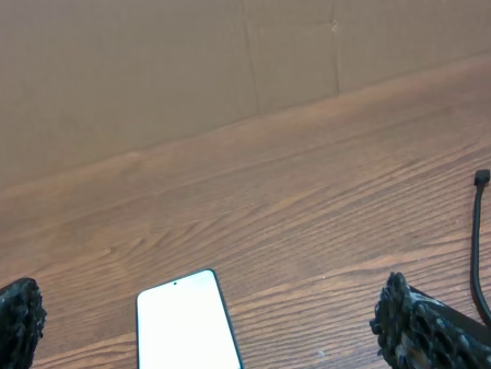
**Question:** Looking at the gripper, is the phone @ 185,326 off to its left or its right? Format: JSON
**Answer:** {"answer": "left"}

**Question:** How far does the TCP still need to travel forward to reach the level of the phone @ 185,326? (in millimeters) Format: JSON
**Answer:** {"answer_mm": 127}

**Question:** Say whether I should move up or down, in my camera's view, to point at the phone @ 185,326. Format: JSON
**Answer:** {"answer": "down"}

